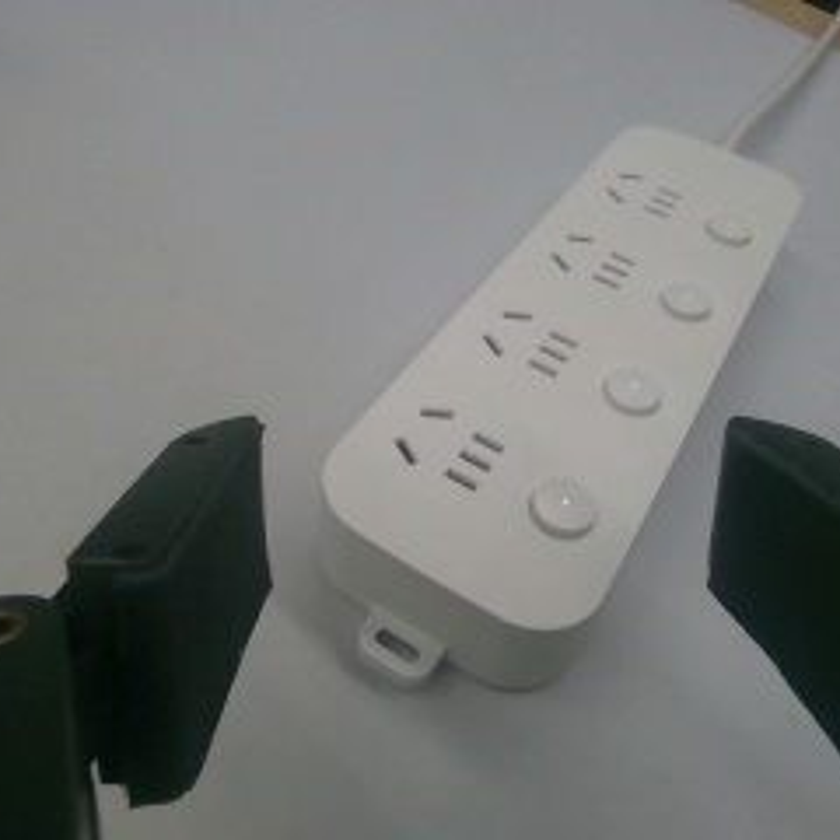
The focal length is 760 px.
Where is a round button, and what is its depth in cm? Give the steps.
Location: (561, 509)
Endpoints: (541, 487), (586, 531)
Size in the image = sqrt((586 - 541)**2 + (531 - 487)**2) = 63 px
Physical size ~ 1.4 cm
Distance from the camera = focal length * physical size / size in the image = 760 * 1.4 / 63 = 16.9 cm
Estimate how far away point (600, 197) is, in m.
0.244
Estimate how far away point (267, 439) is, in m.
0.210
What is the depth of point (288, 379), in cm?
22.4
